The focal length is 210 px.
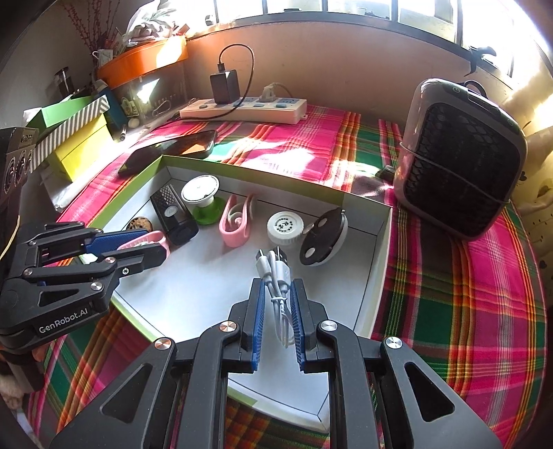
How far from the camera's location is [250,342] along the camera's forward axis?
70mm

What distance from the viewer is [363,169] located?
0.226 meters

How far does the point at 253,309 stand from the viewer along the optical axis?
8.7 cm

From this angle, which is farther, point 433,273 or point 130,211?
point 130,211

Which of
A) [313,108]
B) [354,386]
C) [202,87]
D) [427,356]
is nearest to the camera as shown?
[354,386]

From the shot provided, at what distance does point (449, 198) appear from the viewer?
0.439 ft

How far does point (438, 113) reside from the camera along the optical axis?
103 mm

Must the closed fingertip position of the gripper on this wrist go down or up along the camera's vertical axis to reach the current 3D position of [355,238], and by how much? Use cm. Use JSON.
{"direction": "up", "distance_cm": 3.1}

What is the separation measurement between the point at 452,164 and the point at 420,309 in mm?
115

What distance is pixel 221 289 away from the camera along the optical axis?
145mm

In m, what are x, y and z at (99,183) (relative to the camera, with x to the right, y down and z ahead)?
(-0.298, -0.082, 0.264)

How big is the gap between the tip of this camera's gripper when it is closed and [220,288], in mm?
43

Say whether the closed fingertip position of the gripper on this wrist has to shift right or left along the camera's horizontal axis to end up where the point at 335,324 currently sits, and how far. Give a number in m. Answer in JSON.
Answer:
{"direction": "right", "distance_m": 0.023}

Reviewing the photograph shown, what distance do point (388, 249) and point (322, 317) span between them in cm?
6.2

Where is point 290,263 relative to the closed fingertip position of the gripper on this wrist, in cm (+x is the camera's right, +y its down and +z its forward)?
(1.0, -1.4, 2.4)

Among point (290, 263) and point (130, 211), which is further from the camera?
point (130, 211)

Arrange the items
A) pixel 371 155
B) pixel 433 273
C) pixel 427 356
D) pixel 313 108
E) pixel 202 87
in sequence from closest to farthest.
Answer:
1. pixel 427 356
2. pixel 433 273
3. pixel 371 155
4. pixel 313 108
5. pixel 202 87

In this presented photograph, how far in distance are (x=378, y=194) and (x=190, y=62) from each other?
593 millimetres

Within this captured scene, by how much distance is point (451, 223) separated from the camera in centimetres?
14.3

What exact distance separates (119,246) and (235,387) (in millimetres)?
134

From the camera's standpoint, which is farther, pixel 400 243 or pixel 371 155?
pixel 371 155

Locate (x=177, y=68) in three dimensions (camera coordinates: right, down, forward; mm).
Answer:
(-261, -439, 402)

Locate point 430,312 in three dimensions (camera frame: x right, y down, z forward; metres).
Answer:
(0.117, 0.060, 0.120)

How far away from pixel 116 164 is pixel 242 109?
0.819 ft

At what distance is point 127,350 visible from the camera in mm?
114

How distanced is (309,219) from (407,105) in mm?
363

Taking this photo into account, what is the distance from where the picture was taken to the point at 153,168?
203mm
